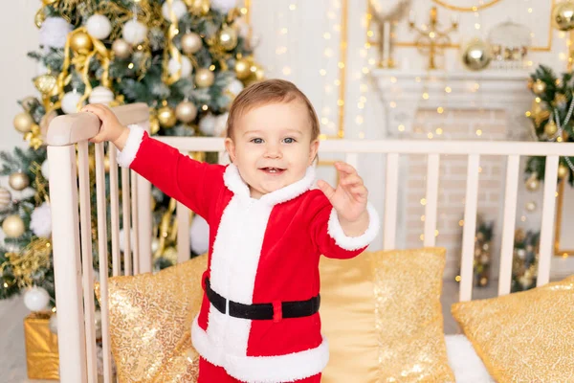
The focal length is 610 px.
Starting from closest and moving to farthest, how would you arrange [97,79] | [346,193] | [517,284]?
[346,193] < [97,79] < [517,284]

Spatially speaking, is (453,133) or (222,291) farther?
(453,133)

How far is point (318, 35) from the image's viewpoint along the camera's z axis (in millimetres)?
2746

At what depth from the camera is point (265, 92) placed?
99cm

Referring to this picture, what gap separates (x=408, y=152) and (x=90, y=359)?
2.99ft

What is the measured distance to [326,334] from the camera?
133 cm

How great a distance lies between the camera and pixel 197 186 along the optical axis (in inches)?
43.8

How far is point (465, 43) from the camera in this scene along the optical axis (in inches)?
108

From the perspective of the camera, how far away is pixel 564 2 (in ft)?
7.43

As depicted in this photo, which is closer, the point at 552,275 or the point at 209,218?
the point at 209,218

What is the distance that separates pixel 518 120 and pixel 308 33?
41.6 inches

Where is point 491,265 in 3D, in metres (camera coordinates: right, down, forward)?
(0.98, 0.36, 2.92)

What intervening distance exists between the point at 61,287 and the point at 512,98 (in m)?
2.41

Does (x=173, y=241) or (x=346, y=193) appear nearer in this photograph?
(x=346, y=193)

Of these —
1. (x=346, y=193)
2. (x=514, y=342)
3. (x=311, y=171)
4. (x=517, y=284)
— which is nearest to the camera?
(x=346, y=193)

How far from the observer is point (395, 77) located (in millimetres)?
2709

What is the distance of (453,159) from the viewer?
2898mm

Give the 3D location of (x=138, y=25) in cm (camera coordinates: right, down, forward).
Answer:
(-43, -48, 176)

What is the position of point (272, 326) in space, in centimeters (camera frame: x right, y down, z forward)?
(-2, 22, 101)

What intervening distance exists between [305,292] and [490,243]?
2.06 m

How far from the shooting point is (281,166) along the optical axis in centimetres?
98

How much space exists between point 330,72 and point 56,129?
2041 millimetres

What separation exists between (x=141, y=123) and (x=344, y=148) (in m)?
0.51
